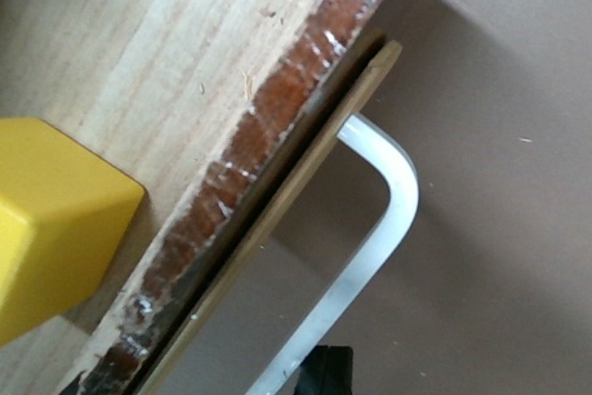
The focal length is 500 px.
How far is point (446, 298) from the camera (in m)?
0.291
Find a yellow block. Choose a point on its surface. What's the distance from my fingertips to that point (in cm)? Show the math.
Where the fingertips would meet: pixel (327, 375), depth: about 16.4 cm
Yellow block: pixel (38, 212), depth: about 13.6 cm
Ahead = object depth - fingertip depth = 13.6 - 16.4 = -2.8 cm
Right of the fingertips: about -7.8 cm
Down from the fingertips: about -5.5 cm
Distance = sqrt(ahead^2 + right^2 + down^2) = sqrt((-2.8)^2 + (-7.8)^2 + (-5.5)^2) = 9.9 cm
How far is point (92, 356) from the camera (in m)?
0.119
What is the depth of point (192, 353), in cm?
32.8
